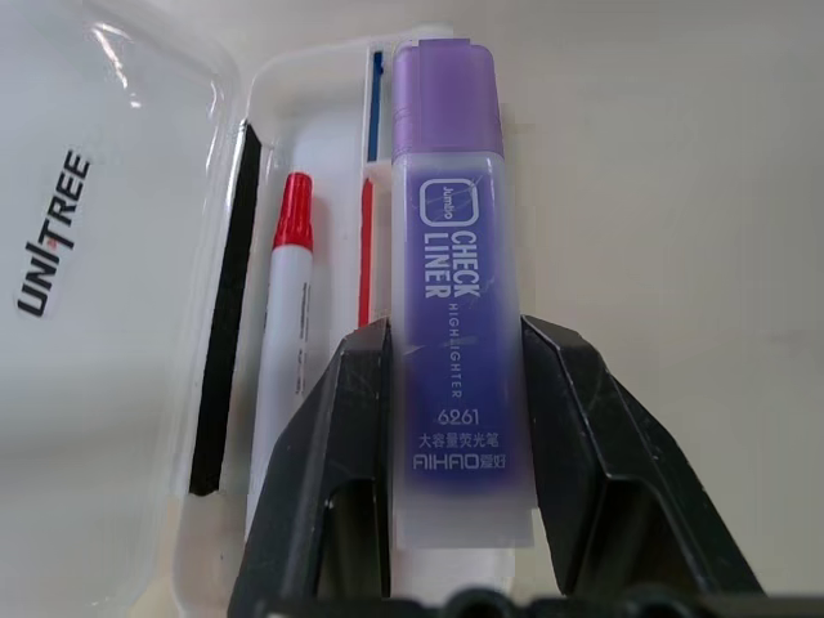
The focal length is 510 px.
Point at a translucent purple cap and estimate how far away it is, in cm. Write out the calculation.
Location: (447, 101)
Endpoints: (393, 100), (496, 96)
Size in pixels = sqrt((496 - 393)^2 + (100 - 96)^2) = 103 px
Physical size ≈ 2.2 cm
Distance from the camera = focal length * physical size / size in pixels = 510 * 2.2 / 103 = 10.9 cm
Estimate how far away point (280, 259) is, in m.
0.168
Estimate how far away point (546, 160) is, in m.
0.173
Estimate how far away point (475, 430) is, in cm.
8.3
